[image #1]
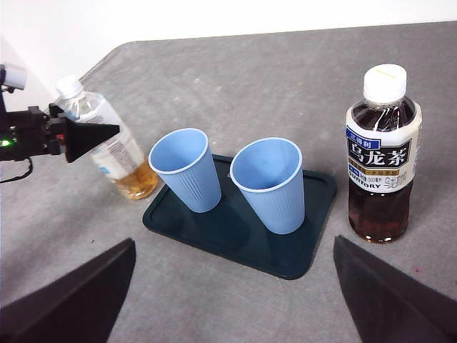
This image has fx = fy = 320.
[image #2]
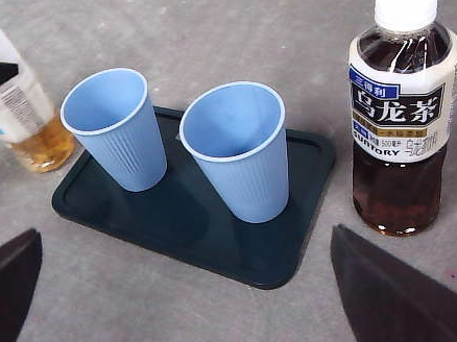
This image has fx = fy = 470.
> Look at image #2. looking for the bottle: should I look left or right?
Right
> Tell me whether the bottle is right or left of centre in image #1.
Right
